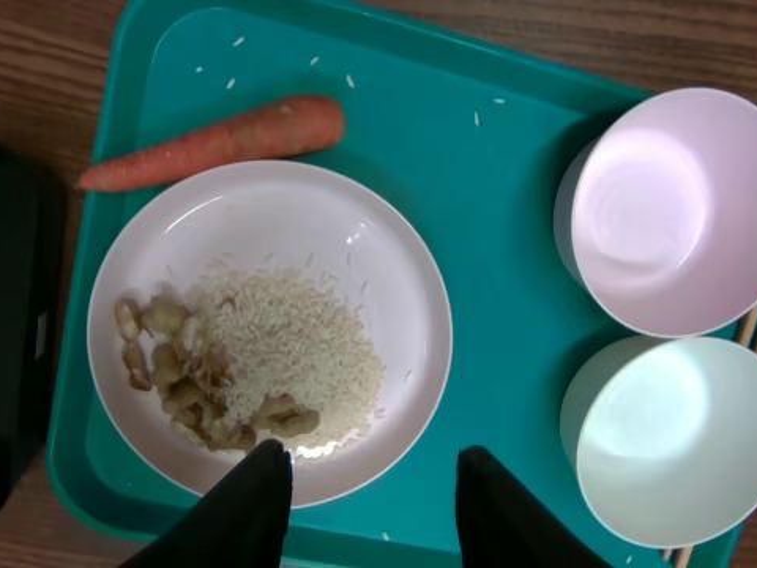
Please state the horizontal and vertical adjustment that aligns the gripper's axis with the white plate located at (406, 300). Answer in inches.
right 0.7 inches / down 2.3 inches

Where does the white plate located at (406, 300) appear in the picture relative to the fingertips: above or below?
above

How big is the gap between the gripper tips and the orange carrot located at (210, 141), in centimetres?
19.0 centimetres

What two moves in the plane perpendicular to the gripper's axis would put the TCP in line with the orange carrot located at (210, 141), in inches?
left 3.0 inches / up 1.1 inches

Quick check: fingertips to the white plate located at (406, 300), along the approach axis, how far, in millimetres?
176 millimetres

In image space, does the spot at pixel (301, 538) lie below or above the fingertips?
below

